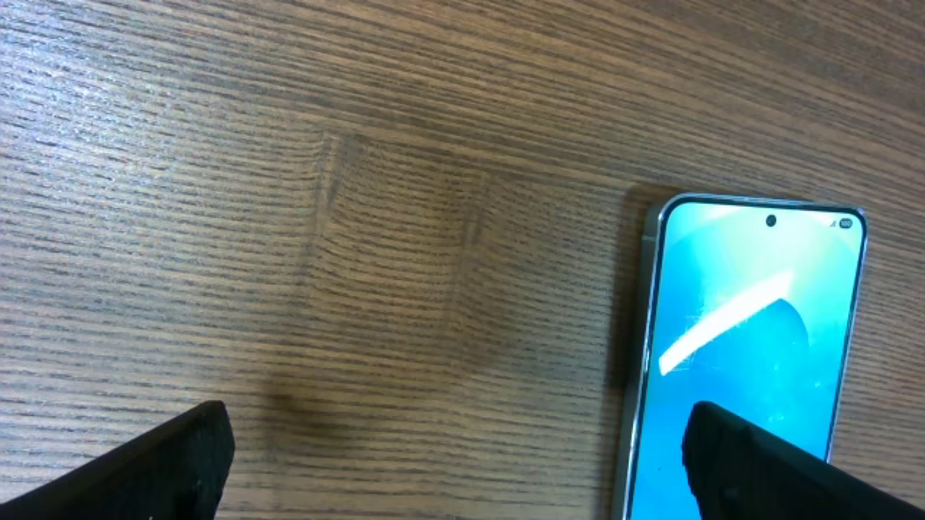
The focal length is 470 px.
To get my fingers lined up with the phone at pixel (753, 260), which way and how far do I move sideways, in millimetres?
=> 83 mm right.
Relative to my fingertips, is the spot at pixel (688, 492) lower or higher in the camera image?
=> In the camera image, the spot at pixel (688, 492) appears lower than the fingertips.
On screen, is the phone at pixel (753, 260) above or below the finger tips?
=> The phone at pixel (753, 260) appears above the finger tips in the image.
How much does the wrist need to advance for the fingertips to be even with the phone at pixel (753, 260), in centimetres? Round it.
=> Something like 5 cm.
